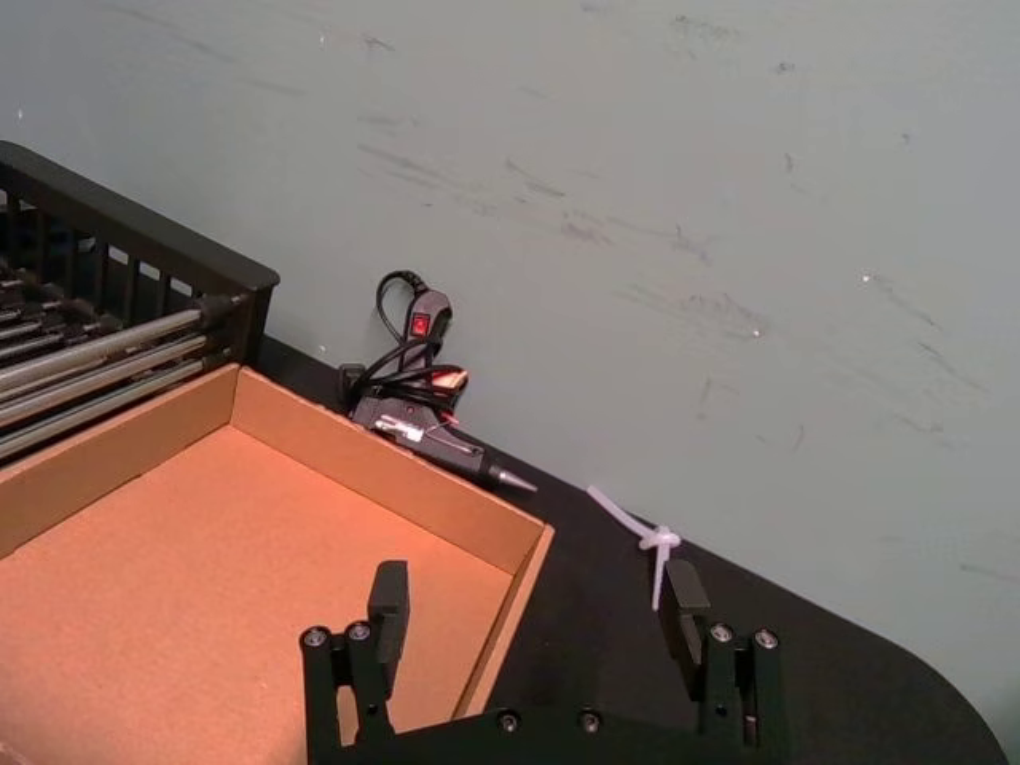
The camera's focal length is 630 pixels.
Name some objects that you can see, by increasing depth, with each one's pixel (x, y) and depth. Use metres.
- metal rod: [27, 372], 0.235 m
- metal rod: [23, 439], 0.245 m
- cardboard box: [164, 564], 0.273 m
- metal rod: [126, 367], 0.281 m
- white zip tie: [660, 537], 0.392 m
- black glue gun: [407, 397], 0.392 m

